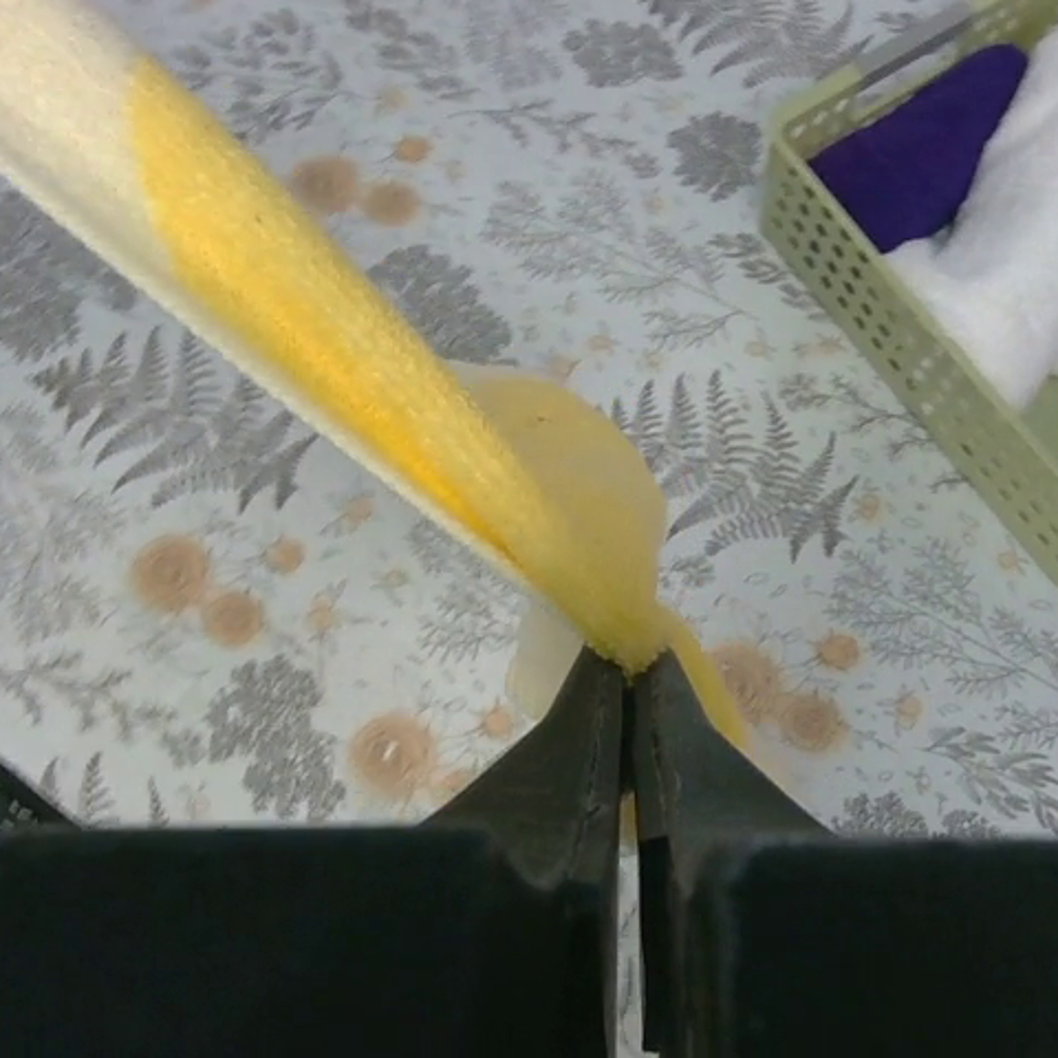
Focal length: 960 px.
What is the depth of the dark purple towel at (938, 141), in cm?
53.2
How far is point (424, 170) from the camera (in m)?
0.551
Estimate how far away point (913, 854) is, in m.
0.034
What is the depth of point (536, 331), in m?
0.527
